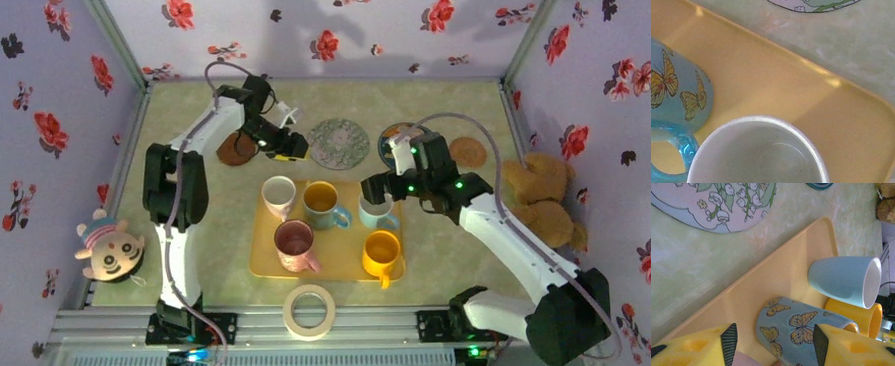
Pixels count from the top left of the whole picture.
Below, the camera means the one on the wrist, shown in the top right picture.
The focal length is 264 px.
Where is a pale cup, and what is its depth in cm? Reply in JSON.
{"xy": [758, 172], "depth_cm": 23.8}
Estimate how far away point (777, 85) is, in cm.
26.6
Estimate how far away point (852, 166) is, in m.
0.228
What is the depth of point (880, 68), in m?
0.254
